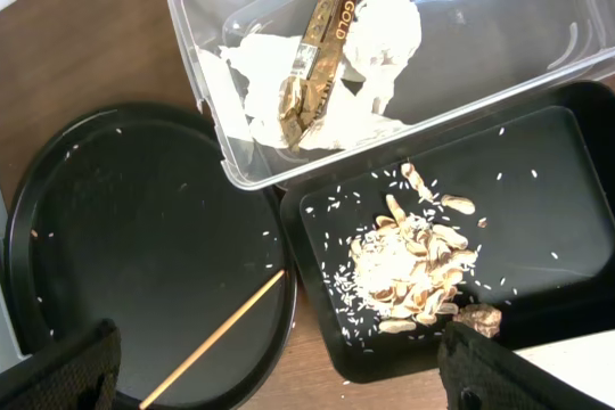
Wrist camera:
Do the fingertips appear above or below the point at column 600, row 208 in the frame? The fingertips appear below the point at column 600, row 208 in the frame.
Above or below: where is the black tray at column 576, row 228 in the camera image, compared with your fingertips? In the camera image, the black tray at column 576, row 228 is above the fingertips.
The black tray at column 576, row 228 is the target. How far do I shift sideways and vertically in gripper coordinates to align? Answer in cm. Go 25.0 centimeters right and 7.5 centimeters down.
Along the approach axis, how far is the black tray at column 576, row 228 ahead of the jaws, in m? 0.202 meters from the fingertips.
